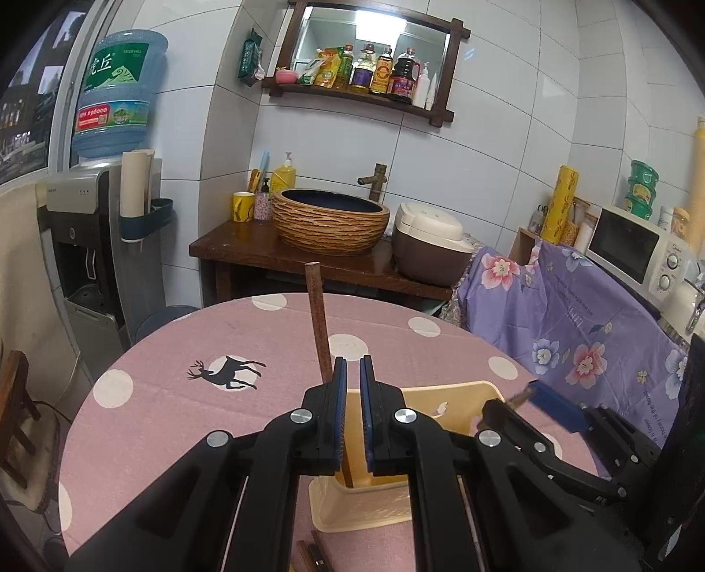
The range from the camera to the point at x=355, y=86 is 0.78 m.
Seen from the camera, the point at x=260, y=445 lies at a depth of 0.06 m.
The point at x=355, y=86 lies at a distance from the point at x=183, y=111 of about 0.61 m.
Of the point at x=201, y=100 and the point at x=166, y=295, nearest the camera position is the point at x=201, y=100.
